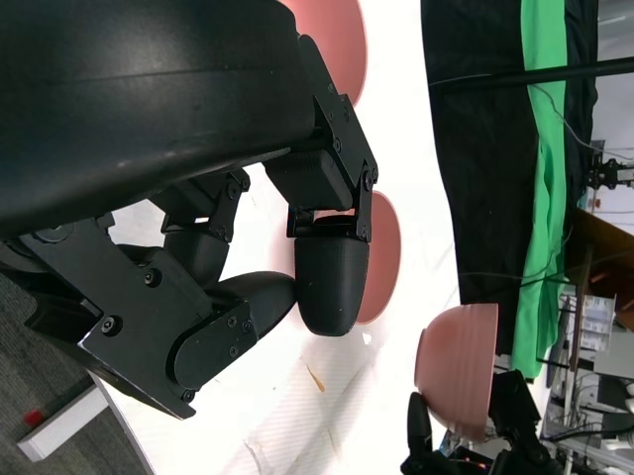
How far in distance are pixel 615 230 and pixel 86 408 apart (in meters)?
1.337

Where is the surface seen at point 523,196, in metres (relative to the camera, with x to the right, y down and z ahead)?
(0.435, -0.089, 0.844)

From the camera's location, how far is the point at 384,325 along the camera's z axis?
499 mm

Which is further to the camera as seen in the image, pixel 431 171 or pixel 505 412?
pixel 431 171

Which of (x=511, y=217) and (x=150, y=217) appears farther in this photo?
(x=511, y=217)

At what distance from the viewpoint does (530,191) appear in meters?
0.829

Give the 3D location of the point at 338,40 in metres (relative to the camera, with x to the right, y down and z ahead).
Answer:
(0.012, -0.148, 0.292)

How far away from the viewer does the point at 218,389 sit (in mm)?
290

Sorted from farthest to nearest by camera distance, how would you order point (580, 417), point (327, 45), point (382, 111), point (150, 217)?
1. point (580, 417)
2. point (382, 111)
3. point (327, 45)
4. point (150, 217)

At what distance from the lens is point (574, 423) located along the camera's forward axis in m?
2.871

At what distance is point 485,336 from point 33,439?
36.92 inches

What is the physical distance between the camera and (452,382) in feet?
0.942

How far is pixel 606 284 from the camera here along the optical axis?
3.209ft

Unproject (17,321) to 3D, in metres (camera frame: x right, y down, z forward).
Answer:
(-0.614, 0.169, 0.783)

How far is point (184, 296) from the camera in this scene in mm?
91

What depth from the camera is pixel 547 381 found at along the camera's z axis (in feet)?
4.809

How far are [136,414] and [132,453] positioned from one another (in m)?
0.960

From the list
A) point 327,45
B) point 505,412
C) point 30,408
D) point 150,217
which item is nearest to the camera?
point 150,217

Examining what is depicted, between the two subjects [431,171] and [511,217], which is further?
[511,217]

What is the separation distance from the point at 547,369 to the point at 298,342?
1.420m

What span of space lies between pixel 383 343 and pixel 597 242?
830mm

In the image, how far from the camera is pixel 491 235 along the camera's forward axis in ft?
3.039

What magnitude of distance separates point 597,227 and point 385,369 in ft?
2.833
